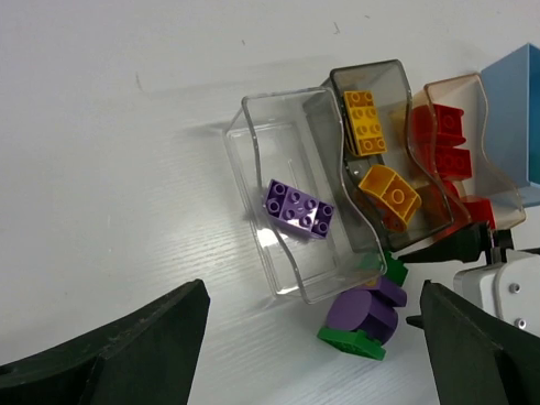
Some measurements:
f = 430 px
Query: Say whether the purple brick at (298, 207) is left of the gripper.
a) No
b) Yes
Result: b) Yes
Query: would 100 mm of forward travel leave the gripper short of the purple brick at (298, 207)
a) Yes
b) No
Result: a) Yes
